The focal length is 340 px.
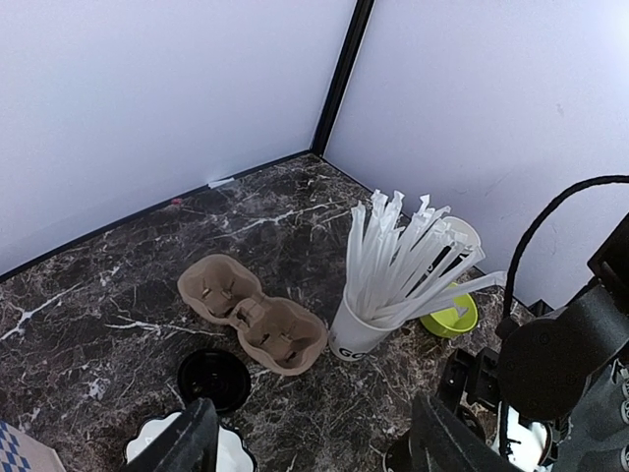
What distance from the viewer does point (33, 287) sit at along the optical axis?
15.48 inches

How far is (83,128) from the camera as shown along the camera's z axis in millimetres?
409

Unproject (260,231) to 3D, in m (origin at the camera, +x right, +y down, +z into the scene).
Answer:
(-0.084, -0.011, 0.616)

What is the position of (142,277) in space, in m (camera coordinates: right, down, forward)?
(-0.251, 0.062, 0.472)

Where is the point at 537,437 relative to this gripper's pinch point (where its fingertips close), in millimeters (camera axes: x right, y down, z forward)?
(184, 107, 102)

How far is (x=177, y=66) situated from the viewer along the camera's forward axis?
47.4cm

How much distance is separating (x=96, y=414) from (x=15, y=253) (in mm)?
307

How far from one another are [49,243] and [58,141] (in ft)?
0.60

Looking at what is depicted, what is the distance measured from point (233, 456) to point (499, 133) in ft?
2.45

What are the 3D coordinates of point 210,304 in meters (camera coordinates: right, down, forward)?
(-0.139, 0.097, 0.471)

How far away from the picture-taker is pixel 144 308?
43.7 centimetres

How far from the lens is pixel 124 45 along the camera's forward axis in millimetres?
380

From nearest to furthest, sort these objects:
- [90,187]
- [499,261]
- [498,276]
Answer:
[498,276] < [90,187] < [499,261]

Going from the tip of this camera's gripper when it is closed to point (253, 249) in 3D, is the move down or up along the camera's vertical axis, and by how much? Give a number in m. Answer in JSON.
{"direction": "up", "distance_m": 0.034}

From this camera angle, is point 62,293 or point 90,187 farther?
point 90,187

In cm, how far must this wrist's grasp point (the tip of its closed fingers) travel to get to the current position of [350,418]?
35.9

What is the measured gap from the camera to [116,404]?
12.90 inches

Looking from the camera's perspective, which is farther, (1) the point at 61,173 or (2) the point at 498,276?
(1) the point at 61,173

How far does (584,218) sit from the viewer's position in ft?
1.81

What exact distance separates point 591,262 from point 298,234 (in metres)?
0.51

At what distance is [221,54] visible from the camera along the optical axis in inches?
20.61

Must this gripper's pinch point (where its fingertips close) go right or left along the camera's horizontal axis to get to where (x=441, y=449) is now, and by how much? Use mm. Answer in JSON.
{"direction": "right", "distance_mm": 32}

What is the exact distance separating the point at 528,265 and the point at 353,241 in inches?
22.47

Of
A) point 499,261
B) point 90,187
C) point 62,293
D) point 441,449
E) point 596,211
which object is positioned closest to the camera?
point 441,449

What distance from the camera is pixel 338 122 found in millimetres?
889

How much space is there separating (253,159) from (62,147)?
450 millimetres
